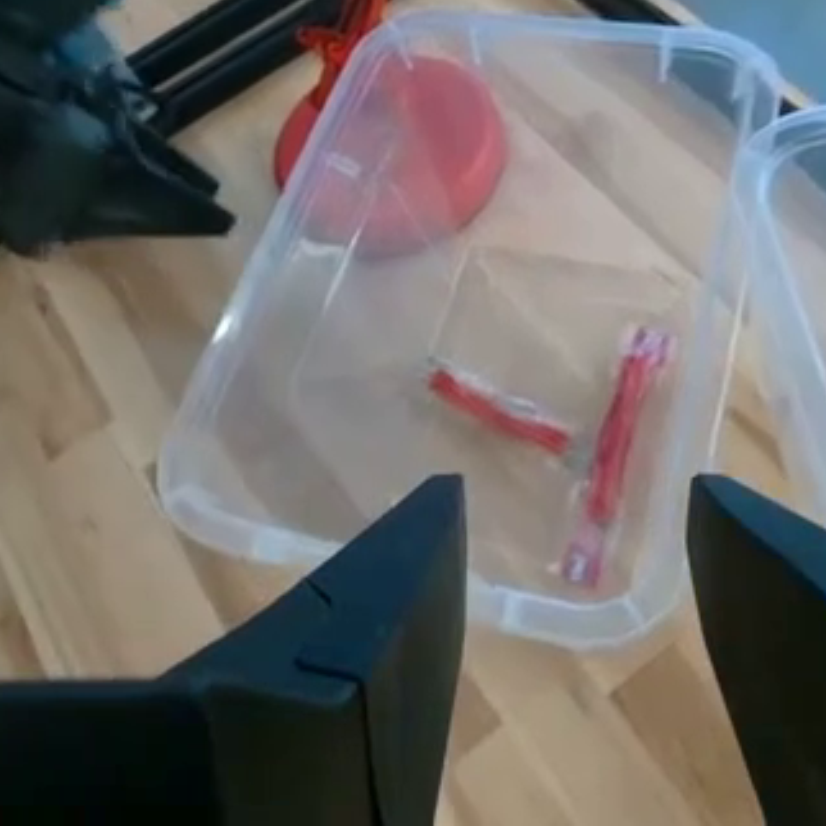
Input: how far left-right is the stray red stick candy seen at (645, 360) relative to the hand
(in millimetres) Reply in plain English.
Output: 60mm right to line up with the stray red stick candy seen at (645, 360).
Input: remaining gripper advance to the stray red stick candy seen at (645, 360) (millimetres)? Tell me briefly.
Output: The stray red stick candy seen at (645, 360): 326mm.
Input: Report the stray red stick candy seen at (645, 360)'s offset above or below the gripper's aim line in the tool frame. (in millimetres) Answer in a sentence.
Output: The TCP, moving up or down in the gripper frame to center on the stray red stick candy seen at (645, 360), needs to go 100mm down.
